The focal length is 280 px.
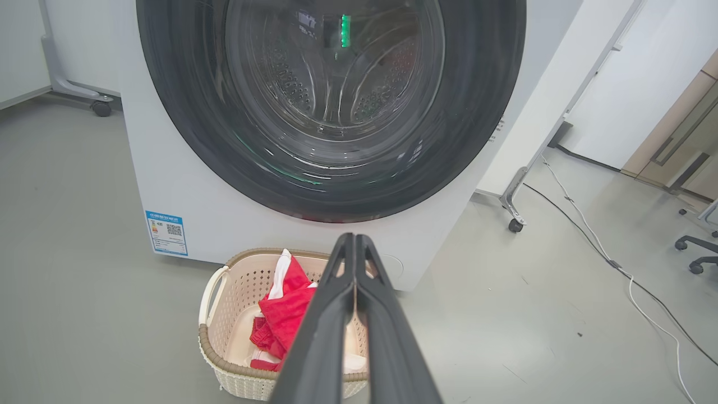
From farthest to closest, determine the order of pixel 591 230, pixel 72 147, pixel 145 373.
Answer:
pixel 591 230, pixel 72 147, pixel 145 373

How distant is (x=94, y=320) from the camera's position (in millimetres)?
412

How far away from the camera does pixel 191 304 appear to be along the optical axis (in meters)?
0.486

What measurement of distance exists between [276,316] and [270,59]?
35.8 cm

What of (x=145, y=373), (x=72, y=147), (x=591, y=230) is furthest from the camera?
(x=591, y=230)

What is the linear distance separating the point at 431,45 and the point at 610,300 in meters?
0.938

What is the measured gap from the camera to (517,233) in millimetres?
901

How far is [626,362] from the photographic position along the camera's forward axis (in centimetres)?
61.2

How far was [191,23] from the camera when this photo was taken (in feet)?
0.944

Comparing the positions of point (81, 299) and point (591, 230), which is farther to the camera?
point (591, 230)

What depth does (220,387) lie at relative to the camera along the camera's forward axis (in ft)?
1.316

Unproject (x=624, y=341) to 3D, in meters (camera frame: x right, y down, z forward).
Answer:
(0.681, 0.377, 0.661)

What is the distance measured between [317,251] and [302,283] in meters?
0.072

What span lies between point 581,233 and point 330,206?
1125 millimetres

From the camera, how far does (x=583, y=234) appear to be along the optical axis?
1052mm

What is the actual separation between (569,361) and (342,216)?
596 mm

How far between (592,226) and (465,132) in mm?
1142

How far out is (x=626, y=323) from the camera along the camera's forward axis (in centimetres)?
72.1

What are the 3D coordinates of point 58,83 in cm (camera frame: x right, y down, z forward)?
(-96.9, -35.8, 82.6)

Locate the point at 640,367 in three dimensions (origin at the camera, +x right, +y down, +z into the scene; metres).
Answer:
(0.676, 0.416, 0.609)

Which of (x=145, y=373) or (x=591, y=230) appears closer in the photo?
(x=145, y=373)

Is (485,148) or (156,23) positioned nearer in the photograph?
(156,23)

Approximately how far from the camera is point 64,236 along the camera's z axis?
0.503 metres
